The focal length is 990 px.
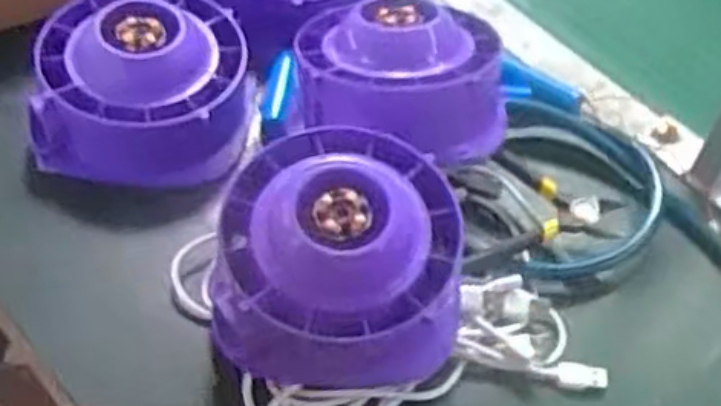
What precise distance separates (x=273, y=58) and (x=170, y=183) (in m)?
0.115

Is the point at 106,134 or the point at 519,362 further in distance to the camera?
the point at 106,134

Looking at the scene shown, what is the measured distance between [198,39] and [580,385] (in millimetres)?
316

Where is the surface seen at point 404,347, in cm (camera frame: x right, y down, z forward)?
(2.4, 7.8, 53.4)

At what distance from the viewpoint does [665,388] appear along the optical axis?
0.562m

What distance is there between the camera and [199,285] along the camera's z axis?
23.00 inches

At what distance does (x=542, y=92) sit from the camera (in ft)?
2.250

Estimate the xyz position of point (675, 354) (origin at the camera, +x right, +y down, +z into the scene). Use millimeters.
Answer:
(183, 88, 577)

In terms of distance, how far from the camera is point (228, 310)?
52.0 centimetres

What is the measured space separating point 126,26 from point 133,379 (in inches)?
8.65

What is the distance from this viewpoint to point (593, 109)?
2.278 ft

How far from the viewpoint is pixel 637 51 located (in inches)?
32.61

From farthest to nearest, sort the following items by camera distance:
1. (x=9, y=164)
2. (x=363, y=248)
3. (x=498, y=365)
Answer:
(x=9, y=164) → (x=498, y=365) → (x=363, y=248)

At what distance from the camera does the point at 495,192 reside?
25.38 inches

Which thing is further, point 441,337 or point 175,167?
point 175,167

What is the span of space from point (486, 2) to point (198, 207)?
0.297 metres

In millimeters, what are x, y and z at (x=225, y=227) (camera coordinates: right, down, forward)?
(-72, 13, 533)

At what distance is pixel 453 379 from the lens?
547 mm

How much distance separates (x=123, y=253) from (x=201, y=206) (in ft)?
0.189

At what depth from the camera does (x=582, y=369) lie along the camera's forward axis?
563 millimetres

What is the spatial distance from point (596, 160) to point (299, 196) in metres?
0.241

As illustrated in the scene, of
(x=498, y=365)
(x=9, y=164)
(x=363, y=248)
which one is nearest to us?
(x=363, y=248)
